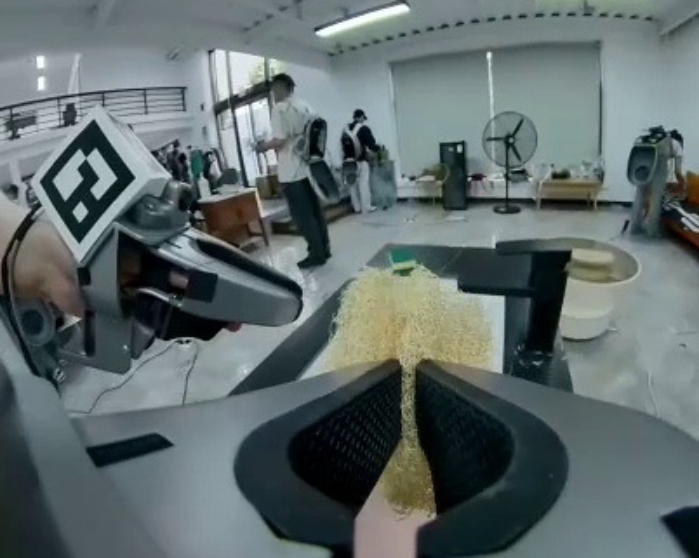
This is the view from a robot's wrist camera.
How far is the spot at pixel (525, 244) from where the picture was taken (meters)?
0.283 m.

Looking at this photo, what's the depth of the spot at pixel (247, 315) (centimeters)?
18.9 cm.

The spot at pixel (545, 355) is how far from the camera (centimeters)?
31.7 cm.

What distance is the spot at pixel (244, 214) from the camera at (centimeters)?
315.3 cm.

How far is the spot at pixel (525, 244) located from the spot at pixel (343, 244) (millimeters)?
2839 mm.

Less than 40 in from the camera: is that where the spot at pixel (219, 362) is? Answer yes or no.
No.

